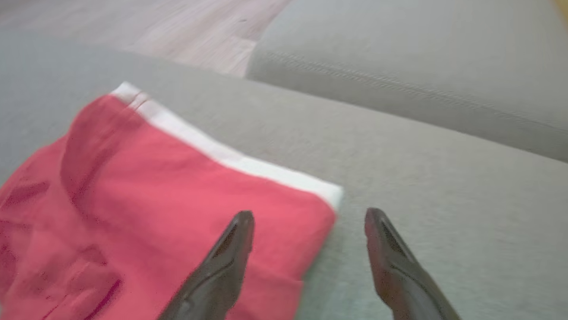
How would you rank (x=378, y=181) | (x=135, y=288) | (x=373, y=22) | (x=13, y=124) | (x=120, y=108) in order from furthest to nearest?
(x=373, y=22) → (x=13, y=124) → (x=378, y=181) → (x=120, y=108) → (x=135, y=288)

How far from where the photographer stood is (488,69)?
15.58 inches

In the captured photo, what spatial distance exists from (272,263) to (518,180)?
8.83 inches

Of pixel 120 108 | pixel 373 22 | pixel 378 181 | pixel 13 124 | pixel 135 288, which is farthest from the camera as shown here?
pixel 373 22

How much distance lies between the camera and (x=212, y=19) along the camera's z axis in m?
1.319

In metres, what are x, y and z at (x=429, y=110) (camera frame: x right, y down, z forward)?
(0.204, -0.070, 0.407)

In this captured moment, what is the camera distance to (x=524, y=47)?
42.7cm

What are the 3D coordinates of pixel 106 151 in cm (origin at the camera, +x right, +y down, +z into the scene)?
(-10.3, -0.5, 17.7)

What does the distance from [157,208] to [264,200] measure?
0.054 metres

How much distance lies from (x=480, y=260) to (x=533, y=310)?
3.9 cm

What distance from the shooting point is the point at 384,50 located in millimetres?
431

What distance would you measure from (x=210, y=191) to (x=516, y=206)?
22.3 cm

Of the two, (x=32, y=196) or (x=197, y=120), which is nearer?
(x=32, y=196)

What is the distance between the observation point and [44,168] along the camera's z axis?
0.155m

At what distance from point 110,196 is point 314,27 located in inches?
16.14

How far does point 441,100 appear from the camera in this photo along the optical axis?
39.7cm

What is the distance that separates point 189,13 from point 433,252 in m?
1.452

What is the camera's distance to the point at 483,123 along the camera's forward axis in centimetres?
38.8

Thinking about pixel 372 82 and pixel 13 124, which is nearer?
pixel 13 124

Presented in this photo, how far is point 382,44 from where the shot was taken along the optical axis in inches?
17.22

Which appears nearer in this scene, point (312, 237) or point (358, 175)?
point (312, 237)

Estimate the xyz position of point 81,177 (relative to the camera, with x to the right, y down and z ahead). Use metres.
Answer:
(-0.109, 0.010, 0.164)

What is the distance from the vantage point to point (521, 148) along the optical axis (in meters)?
0.384
